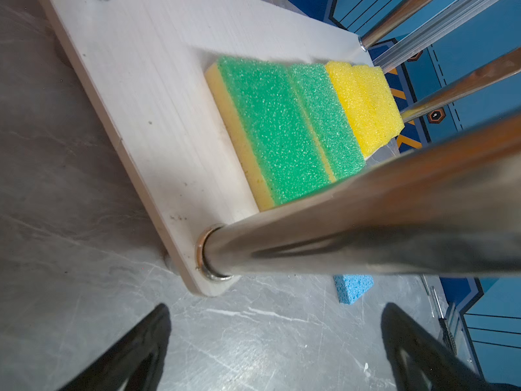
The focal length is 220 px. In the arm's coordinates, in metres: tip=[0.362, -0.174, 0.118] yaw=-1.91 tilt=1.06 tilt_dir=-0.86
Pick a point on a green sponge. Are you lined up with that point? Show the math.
Green sponge: pixel (329, 125)
Spot straight below the gripper: (182, 306)
Error right in the image ≈ 0.087 m
Error up in the image ≈ 0.150 m
Image right, in the arm's axes = (cos(yaw), sin(yaw)) = (cos(-1.91), sin(-1.91)) = (-0.333, -0.943)
Image up, in the arm's axes = (-sin(yaw), cos(yaw)) = (0.943, -0.333)
Move = error right * image right + error up * image up = 0.087 * (-0.333, -0.943) + 0.150 * (0.943, -0.333) = (0.112, -0.132) m
Goal = tip + move = (0.362, -0.174) + (0.112, -0.132) = (0.474, -0.306) m
Distance to move = sqrt(0.112^2 + (-0.132)^2) = 0.173 m
Lined up (within 0.02 m)? 0.173 >= 0.02, so no
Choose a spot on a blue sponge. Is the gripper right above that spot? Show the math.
Blue sponge: pixel (353, 285)
Spot straight below the gripper: (182, 306)
Error right in the image ≈ 0.220 m
Error up in the image ≈ 0.013 m
Image right, in the arm's axes = (cos(yaw), sin(yaw)) = (cos(-1.91), sin(-1.91)) = (-0.333, -0.943)
Image up, in the arm's axes = (-sin(yaw), cos(yaw)) = (0.943, -0.333)
Move = error right * image right + error up * image up = 0.220 * (-0.333, -0.943) + 0.013 * (0.943, -0.333) = (-0.061, -0.212) m
Goal = tip + move = (0.362, -0.174) + (-0.061, -0.212) = (0.301, -0.386) m
Distance to move = sqrt((-0.061)^2 + (-0.212)^2) = 0.221 m
Lined up (within 0.02 m)? 0.221 >= 0.02, so no
